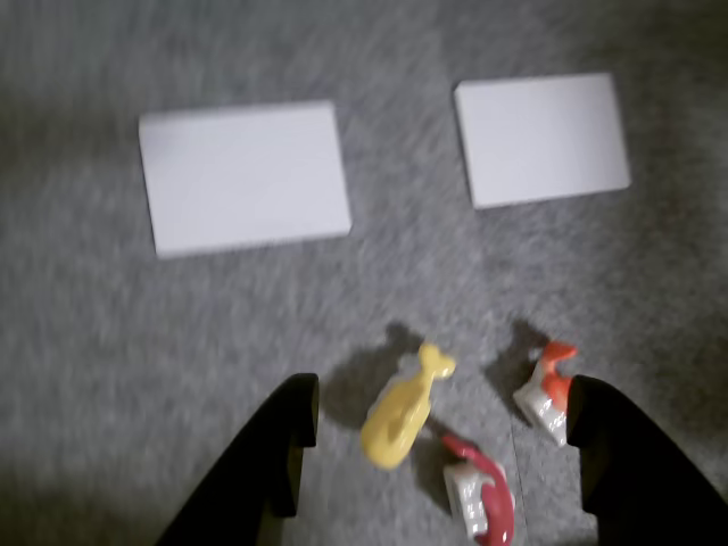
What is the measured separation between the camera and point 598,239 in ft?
0.937

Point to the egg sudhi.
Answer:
(404, 414)

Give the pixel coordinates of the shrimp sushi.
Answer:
(548, 394)

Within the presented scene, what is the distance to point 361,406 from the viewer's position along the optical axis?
267 mm
